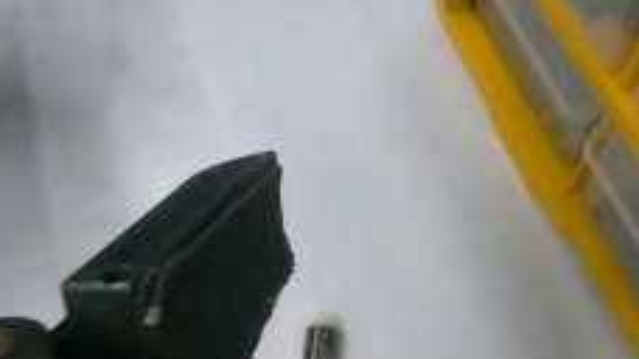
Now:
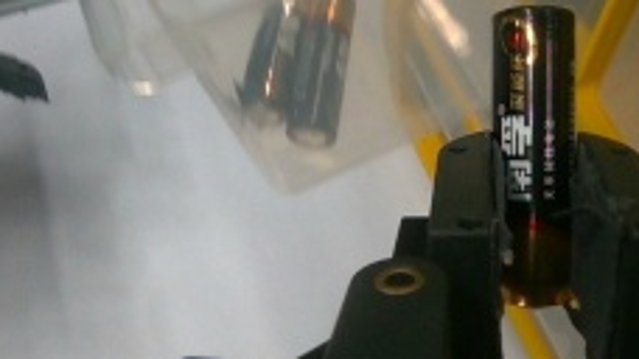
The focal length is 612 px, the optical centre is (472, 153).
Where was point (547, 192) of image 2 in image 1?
moved
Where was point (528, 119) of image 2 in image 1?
moved
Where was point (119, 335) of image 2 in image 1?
hidden
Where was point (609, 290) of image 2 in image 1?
on the gripper
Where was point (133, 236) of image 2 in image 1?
[132, 162]
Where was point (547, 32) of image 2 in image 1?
moved
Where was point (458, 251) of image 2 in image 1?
on the gripper
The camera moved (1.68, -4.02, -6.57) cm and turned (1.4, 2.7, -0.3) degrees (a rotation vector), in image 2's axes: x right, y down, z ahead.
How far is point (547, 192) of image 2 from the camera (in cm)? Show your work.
Match in image 1: it moved, so can't triangulate
Depth: about 9.2 cm
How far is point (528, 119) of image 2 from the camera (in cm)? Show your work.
Match in image 1: it moved, so can't triangulate
Depth: about 9.1 cm
